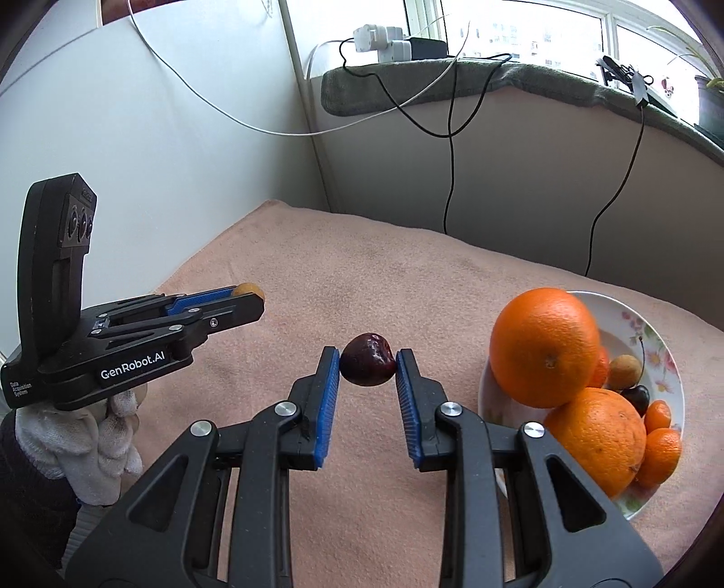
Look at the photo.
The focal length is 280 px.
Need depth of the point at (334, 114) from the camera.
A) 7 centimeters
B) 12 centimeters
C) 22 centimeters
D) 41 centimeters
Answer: D
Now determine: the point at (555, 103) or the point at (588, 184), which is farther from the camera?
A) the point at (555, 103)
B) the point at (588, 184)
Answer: B
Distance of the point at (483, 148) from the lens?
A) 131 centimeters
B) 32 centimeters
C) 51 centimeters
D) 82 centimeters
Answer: B
